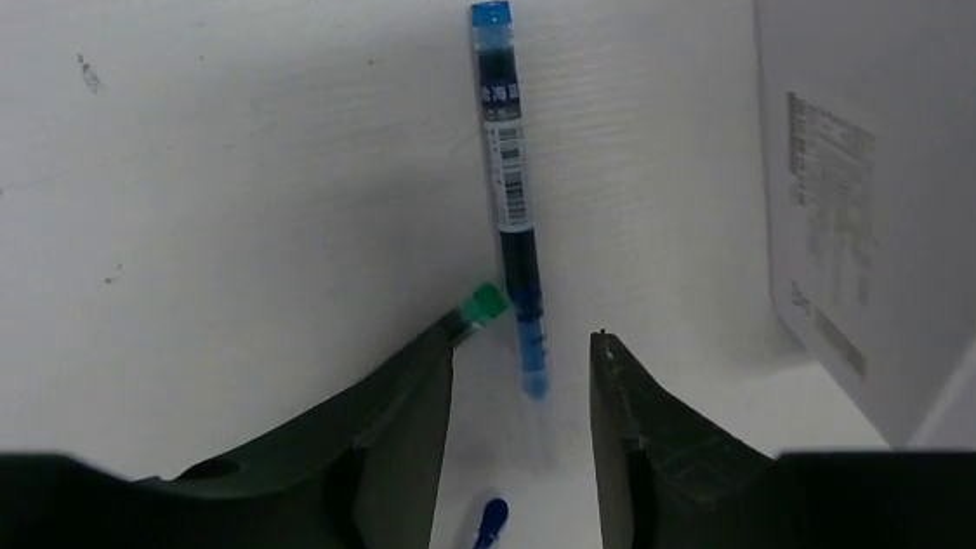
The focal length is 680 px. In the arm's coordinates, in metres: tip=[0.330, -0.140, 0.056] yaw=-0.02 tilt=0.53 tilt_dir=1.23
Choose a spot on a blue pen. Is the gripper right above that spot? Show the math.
Blue pen: at (492, 21)
Going straight down, the gripper lands at: (493, 265)
Offset right in the picture ≈ 0.001 m
Offset up in the picture ≈ 0.066 m
Picture right, in the arm's axes = (cos(yaw), sin(yaw)) = (cos(-0.02), sin(-0.02)) = (1.000, -0.020)
Picture up, in the arm's axes = (-sin(yaw), cos(yaw)) = (0.020, 1.000)
Move = offset right × picture right + offset up × picture up = 0.001 × (1.000, -0.020) + 0.066 × (0.020, 1.000) = (0.002, 0.066) m
Target = tip + move = (0.330, -0.140) + (0.002, 0.066) = (0.332, -0.074) m
Length of the move = √(0.002² + 0.066²) = 0.066 m
Lined up (within 0.02 m)? 0.066 ≥ 0.02, so no
